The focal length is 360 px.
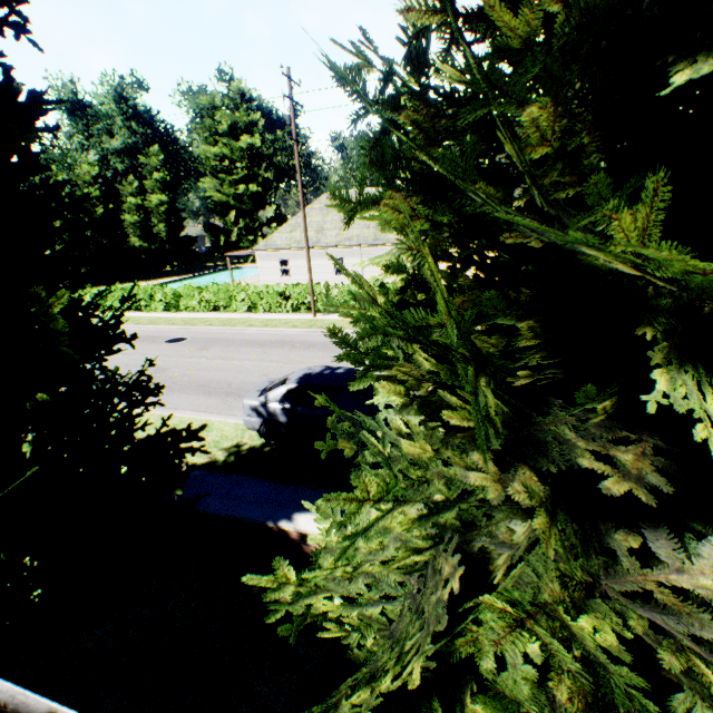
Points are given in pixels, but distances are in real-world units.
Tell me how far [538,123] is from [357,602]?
129 inches

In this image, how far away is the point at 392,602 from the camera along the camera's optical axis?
2.67 meters

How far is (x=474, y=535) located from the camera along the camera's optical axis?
2.52 metres

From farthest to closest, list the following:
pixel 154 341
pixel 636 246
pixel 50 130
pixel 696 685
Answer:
pixel 154 341
pixel 50 130
pixel 696 685
pixel 636 246

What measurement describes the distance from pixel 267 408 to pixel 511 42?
8.06 metres

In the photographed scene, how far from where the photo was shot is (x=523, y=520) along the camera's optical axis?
2.51 metres

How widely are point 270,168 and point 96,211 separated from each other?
963 inches

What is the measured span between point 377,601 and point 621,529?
180 cm

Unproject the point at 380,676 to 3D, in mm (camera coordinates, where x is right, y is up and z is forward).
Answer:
(122, -1634, 1818)

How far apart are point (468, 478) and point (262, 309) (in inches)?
853

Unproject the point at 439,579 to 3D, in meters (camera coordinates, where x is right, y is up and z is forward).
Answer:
(0.51, -1.36, 2.18)

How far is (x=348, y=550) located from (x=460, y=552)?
0.91 m

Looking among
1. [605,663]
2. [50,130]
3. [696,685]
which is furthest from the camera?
[50,130]

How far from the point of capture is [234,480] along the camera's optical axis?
7676 millimetres

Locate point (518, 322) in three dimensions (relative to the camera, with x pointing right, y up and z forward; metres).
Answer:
(0.64, 0.13, 1.40)

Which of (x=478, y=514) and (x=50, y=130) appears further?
(x=50, y=130)

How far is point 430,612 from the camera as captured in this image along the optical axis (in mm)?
2002

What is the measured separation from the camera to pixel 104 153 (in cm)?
4997

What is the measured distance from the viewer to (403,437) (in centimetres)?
270

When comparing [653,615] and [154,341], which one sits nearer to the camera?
[653,615]

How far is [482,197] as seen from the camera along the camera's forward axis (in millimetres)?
1168

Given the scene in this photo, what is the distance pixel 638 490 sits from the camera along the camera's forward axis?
4.04ft

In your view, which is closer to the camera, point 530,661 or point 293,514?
point 530,661
